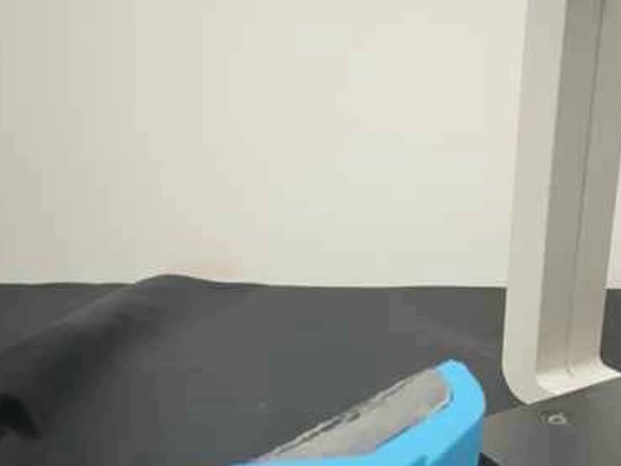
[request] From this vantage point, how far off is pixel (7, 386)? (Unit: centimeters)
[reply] From where the picture was taken, pixel (7, 386) is about 70.8 cm away.
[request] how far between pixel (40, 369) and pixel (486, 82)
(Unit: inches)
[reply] The real-world distance between pixel (40, 369) and pixel (486, 82) is approximately 25.9 in.
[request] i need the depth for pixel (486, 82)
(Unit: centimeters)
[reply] Pixel (486, 82) lies at roughly 99.2 cm from the camera.
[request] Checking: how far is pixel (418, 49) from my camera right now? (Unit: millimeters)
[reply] The distance between the lens and pixel (418, 49) is 997 mm.
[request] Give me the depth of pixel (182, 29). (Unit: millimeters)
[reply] Seen from the camera, pixel (182, 29) lies at a depth of 1044 mm.
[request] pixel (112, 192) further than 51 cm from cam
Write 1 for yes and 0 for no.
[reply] 1
